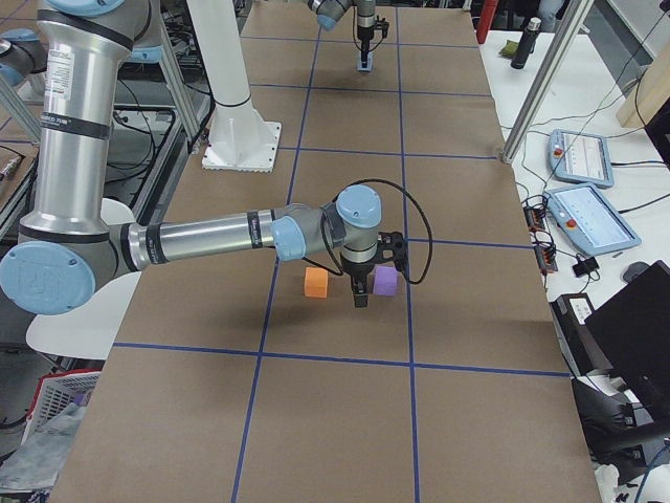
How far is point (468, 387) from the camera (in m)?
0.971
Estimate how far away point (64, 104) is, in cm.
53.4
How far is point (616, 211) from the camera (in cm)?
139.6
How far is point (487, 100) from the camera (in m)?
1.643
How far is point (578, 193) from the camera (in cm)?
146.1
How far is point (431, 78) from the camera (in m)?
1.756
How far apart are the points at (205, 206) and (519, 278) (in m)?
1.025
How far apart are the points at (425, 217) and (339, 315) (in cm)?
45.3
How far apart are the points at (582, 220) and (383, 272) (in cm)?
81.2
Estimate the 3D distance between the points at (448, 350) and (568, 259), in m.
0.612
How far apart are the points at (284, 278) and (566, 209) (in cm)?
104.9
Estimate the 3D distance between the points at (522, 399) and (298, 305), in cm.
62.0
